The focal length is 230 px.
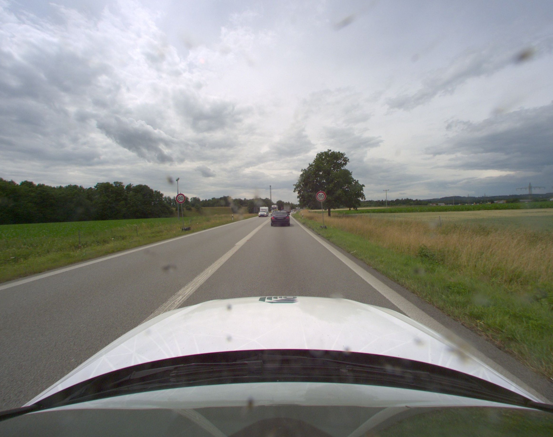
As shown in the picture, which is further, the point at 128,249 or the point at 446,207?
the point at 446,207

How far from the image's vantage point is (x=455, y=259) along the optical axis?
6.83m

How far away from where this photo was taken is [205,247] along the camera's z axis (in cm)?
964

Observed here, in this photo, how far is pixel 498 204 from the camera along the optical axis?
49754 mm

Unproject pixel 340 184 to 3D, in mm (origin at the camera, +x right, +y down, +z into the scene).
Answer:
(10060, -5305, 36319)

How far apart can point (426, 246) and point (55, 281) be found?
35.4 ft

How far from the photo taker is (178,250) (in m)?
9.04

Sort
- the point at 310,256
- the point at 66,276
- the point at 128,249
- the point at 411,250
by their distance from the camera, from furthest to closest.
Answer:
the point at 128,249 → the point at 411,250 → the point at 310,256 → the point at 66,276

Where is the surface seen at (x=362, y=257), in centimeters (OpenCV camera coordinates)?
(259, 114, 704)

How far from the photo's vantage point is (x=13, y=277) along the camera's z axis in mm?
5552

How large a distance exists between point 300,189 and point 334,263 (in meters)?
34.2

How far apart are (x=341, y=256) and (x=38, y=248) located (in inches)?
604

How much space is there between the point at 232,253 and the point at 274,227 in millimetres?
12098

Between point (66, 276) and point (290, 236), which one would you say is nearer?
point (66, 276)

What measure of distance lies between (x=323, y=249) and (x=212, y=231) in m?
11.1

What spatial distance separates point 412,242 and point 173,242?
1074cm

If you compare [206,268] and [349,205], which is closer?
[206,268]

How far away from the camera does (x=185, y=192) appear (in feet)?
57.2

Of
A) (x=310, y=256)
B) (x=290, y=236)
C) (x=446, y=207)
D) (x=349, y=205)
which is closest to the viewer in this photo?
(x=310, y=256)

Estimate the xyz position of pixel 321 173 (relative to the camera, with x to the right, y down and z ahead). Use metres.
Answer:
(7.14, -7.08, 36.74)

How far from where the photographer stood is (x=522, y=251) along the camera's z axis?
19.5 feet

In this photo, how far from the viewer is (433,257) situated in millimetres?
7445

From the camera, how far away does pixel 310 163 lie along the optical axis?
1509 inches
